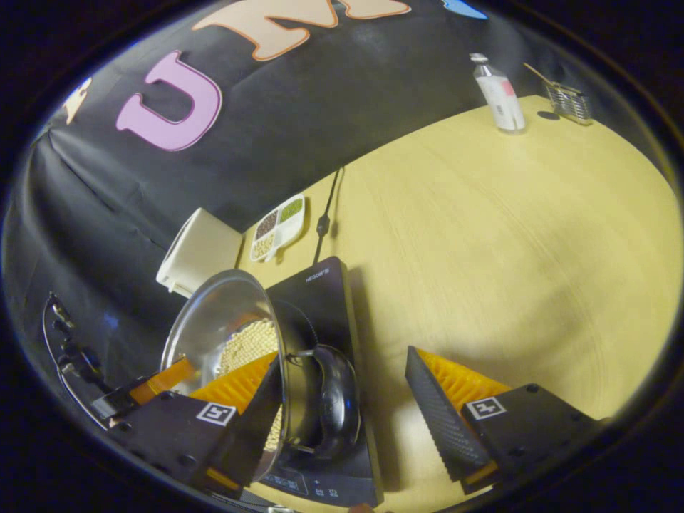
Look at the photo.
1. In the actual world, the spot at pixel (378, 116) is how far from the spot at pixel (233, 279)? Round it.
About 0.46m apart.
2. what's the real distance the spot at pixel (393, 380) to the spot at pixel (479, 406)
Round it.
They're about 0.16m apart.
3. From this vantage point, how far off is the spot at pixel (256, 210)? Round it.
I'd estimate 0.59m.
